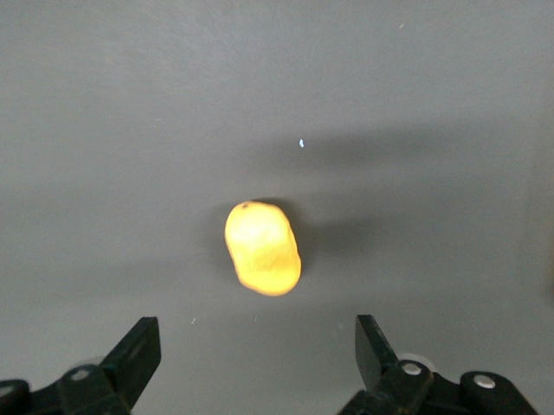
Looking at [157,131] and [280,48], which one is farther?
[157,131]

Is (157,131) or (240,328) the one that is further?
(240,328)

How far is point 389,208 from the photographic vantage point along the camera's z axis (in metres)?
0.316

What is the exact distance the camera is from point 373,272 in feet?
1.115

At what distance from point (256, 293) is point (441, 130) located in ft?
0.766

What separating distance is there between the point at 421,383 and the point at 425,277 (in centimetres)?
26.7

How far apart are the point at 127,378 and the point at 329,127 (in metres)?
0.237

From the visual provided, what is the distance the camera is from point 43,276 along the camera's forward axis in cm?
33.5

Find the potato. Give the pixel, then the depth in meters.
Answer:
[262,247], 0.271 meters

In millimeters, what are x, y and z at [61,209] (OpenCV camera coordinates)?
(-204, -1, 311)

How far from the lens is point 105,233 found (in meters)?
0.320

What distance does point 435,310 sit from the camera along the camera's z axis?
35.7 cm

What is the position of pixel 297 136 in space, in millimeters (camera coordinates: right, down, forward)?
(15, -65, 292)

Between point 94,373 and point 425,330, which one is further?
point 425,330

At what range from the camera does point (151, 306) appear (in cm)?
34.9

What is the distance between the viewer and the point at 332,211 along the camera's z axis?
0.317m

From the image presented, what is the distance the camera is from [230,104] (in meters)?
0.282

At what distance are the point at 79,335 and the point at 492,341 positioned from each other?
456 millimetres
